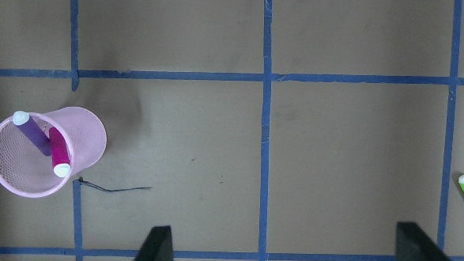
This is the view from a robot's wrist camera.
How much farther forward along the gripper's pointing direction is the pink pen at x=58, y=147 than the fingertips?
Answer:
23.7 cm.
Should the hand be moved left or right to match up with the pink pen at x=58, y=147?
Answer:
Left.
